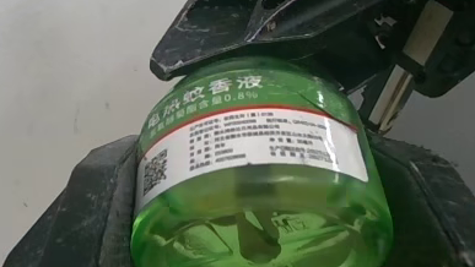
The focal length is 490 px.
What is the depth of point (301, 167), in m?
0.07
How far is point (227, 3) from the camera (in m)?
0.10
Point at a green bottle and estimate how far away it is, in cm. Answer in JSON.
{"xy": [262, 210], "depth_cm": 6.8}
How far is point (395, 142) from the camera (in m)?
0.08
